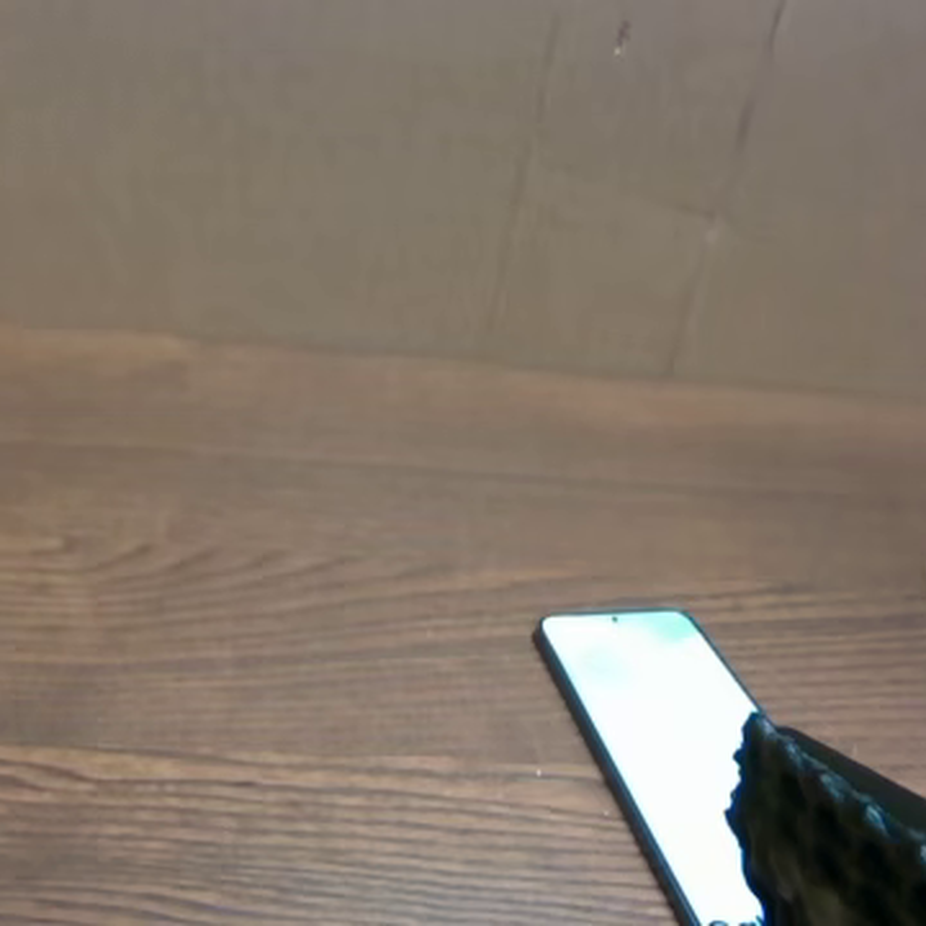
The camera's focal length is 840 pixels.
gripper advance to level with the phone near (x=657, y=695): 18.9 cm.
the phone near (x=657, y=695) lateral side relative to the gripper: Right.
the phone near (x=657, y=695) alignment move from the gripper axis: 12.5 cm right and 15.8 cm down.
